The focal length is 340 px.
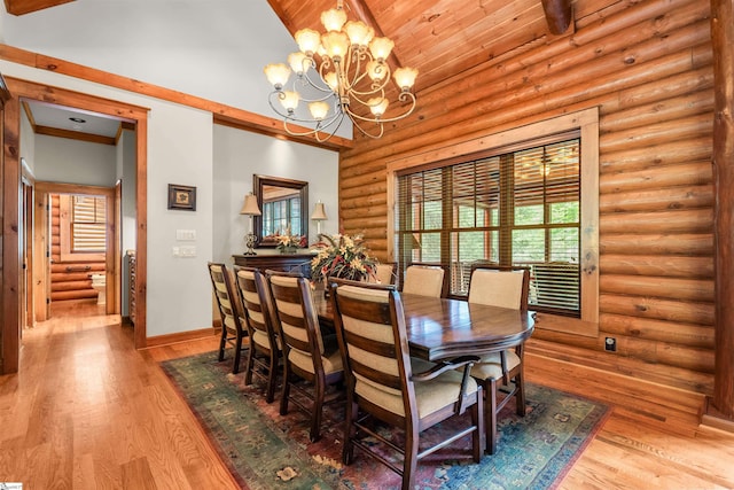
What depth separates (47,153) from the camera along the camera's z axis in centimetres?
528

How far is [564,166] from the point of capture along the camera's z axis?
338 cm

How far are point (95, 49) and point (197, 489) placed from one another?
14.0 ft

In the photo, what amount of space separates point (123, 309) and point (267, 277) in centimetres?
413

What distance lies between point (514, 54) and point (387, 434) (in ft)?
12.7

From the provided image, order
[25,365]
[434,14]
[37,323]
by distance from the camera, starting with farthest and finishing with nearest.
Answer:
[37,323], [434,14], [25,365]

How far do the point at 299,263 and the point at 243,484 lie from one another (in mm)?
3532

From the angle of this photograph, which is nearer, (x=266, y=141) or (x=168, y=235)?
(x=168, y=235)

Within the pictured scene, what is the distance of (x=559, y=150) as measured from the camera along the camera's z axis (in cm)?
342

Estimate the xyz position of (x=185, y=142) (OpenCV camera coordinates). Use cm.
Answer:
(-220, -124, 409)

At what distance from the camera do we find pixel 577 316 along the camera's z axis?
3.23 meters

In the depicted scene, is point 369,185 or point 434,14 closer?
point 434,14

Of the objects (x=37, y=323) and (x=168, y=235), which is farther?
(x=37, y=323)

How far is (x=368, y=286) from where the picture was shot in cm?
151

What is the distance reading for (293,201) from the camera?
5484mm

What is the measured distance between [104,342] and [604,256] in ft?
17.9

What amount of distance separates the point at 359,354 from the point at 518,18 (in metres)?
3.74

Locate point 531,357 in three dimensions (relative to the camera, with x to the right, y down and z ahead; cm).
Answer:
(167, 114, 342)

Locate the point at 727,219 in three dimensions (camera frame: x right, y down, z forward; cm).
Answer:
(226, -16, 212)

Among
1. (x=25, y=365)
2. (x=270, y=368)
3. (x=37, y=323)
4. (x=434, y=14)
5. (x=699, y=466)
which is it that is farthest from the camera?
(x=37, y=323)

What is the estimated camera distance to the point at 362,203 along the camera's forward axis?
570cm

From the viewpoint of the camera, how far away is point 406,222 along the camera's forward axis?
509cm

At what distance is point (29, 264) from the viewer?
4.71 metres
